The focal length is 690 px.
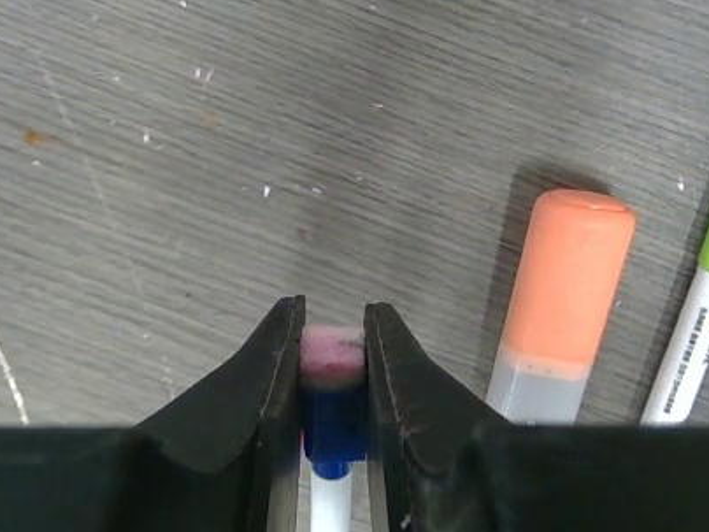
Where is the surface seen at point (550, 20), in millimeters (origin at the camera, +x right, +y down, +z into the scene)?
(46, -58, 159)

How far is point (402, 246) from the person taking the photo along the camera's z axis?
183mm

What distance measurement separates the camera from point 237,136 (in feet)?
0.579

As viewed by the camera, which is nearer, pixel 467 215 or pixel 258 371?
pixel 258 371

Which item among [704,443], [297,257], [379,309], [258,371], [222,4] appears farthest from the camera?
[297,257]

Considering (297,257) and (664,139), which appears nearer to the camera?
(664,139)

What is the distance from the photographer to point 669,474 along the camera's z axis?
34 millimetres

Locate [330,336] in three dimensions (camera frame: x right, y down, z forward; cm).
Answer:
(-0.4, 1.2, 12.1)

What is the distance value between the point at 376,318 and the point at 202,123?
80 millimetres

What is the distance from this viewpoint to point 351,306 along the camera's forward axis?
19.1 centimetres

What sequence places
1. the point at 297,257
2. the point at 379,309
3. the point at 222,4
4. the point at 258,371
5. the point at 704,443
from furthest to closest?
the point at 297,257 → the point at 222,4 → the point at 379,309 → the point at 258,371 → the point at 704,443

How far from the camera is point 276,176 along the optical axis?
0.589ft

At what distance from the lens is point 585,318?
0.166 meters

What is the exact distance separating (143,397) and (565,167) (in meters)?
0.138

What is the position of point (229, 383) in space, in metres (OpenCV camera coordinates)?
(-0.017, 0.016, 0.096)

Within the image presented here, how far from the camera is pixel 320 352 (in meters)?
0.118

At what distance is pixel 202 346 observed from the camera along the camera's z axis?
0.658ft

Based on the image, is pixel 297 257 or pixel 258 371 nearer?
pixel 258 371

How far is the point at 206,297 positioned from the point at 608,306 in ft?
0.349

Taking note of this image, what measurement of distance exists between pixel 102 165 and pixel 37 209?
0.080ft

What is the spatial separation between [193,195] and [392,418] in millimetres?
117

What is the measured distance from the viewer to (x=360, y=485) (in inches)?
8.36
